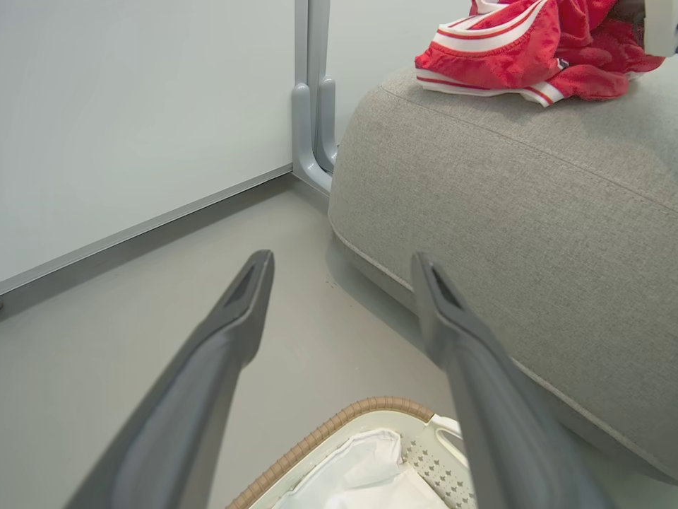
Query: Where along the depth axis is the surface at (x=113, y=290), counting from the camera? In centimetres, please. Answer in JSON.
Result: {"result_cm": 53.3}
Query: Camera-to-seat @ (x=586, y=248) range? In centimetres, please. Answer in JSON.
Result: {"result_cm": 28.7}
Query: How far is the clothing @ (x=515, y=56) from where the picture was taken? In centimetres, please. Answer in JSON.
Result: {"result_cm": 29.8}
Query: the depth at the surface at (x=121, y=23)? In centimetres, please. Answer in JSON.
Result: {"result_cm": 38.2}
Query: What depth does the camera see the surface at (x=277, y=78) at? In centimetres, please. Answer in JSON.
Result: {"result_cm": 58.0}
